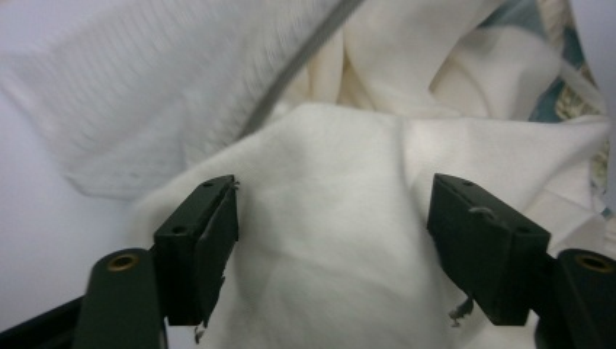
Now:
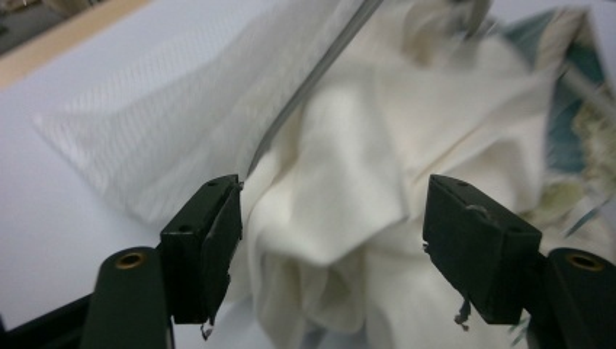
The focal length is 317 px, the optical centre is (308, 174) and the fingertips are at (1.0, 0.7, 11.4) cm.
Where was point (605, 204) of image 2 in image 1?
[603, 194]
